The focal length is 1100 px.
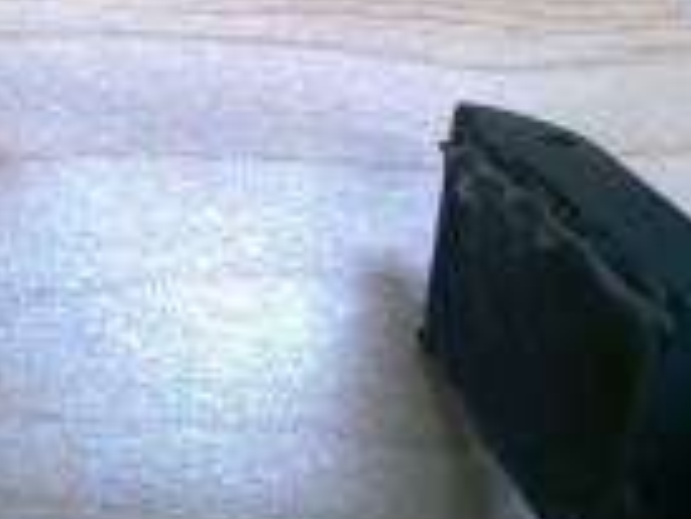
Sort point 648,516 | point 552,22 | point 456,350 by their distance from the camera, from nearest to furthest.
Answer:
point 648,516, point 456,350, point 552,22

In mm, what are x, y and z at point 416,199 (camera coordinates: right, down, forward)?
(7, -7, 128)

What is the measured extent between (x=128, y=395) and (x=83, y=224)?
0.02 metres

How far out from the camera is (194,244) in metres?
0.12

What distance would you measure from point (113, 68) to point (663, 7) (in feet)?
0.22

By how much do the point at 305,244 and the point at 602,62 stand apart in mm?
44

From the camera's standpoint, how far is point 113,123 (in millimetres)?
122

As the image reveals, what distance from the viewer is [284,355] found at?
0.12 metres

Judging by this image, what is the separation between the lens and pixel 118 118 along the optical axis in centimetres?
12.3

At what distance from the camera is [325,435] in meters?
0.12

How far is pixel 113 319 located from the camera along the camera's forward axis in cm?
11.5

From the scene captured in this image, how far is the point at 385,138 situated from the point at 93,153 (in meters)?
0.03

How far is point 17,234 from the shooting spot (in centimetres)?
11.5

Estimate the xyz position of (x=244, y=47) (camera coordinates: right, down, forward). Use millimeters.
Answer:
(-12, -25, 130)

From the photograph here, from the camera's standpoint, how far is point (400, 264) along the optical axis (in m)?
0.12

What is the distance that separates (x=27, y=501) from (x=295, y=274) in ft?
0.12

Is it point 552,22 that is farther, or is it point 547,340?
point 552,22

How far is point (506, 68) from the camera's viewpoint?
13.7cm

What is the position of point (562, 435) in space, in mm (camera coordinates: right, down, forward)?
(15, 12, 87)

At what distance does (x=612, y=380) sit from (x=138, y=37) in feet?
0.23

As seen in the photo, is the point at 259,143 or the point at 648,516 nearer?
the point at 648,516

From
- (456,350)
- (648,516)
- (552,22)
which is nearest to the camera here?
(648,516)
